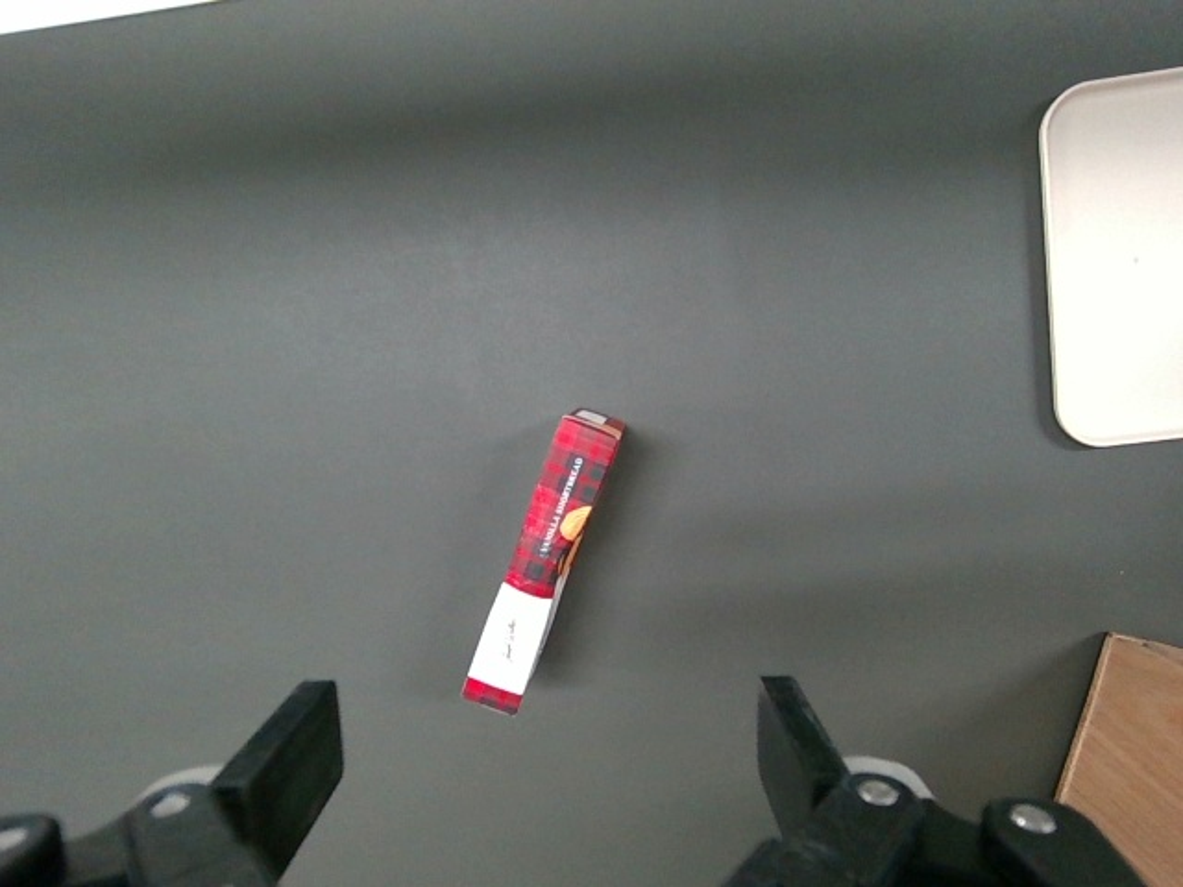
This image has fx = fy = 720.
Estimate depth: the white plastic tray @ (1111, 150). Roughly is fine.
About 518mm

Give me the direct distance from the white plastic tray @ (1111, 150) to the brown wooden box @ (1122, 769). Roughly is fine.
About 450mm

